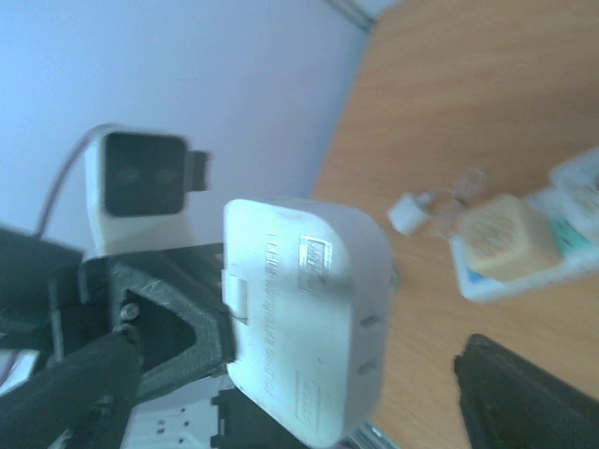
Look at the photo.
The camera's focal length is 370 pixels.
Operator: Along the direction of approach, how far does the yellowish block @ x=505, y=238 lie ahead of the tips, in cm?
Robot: 20.0cm
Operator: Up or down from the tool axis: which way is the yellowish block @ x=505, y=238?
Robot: down
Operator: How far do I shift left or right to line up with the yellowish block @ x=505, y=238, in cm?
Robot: right by 17.3cm
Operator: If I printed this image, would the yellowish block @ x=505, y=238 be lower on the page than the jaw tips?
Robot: no
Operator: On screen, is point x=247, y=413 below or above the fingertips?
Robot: below
